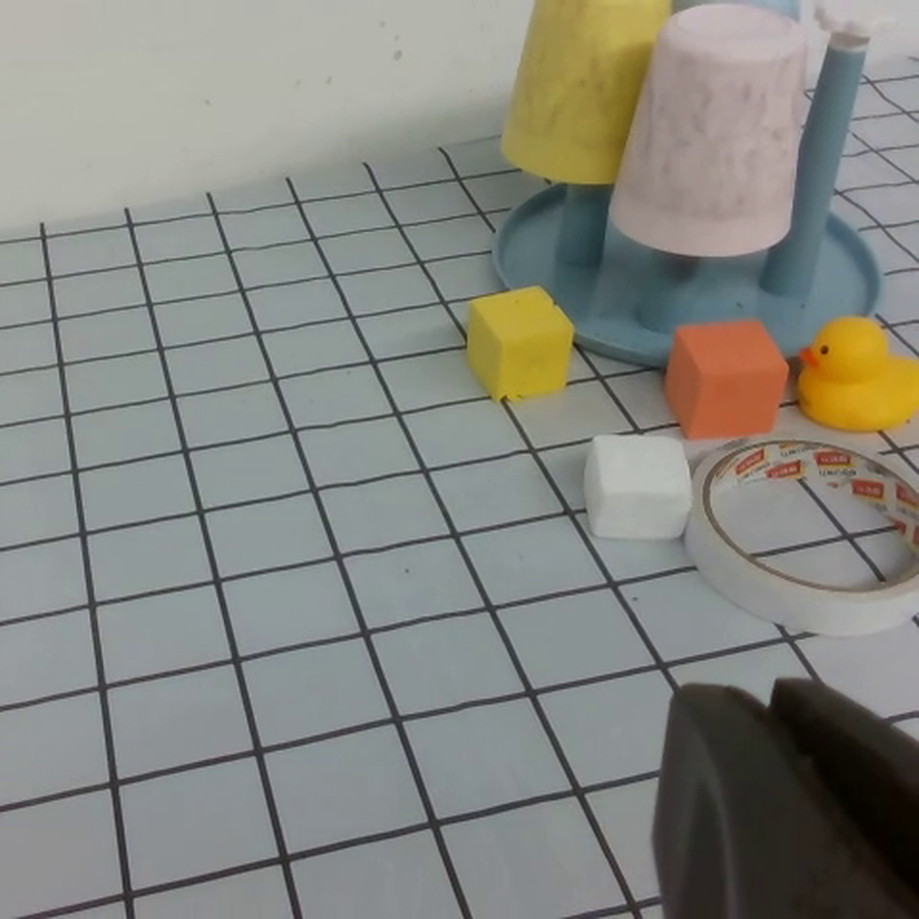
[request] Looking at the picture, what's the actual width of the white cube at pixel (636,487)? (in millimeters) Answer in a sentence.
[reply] The white cube at pixel (636,487) is approximately 38 millimeters in width.
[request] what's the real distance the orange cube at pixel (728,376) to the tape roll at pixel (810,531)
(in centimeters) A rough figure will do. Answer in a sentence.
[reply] Taking depth into account, the orange cube at pixel (728,376) and the tape roll at pixel (810,531) are 7 centimeters apart.
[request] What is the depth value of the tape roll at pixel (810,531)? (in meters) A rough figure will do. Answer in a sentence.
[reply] The estimated depth of the tape roll at pixel (810,531) from the camera is 0.45 meters.
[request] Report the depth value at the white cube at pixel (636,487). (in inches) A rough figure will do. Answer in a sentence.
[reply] Measured from the camera, the white cube at pixel (636,487) is 17 inches away.
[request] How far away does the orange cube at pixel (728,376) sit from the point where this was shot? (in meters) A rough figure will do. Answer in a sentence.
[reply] The camera is separated from the orange cube at pixel (728,376) by 0.47 meters.
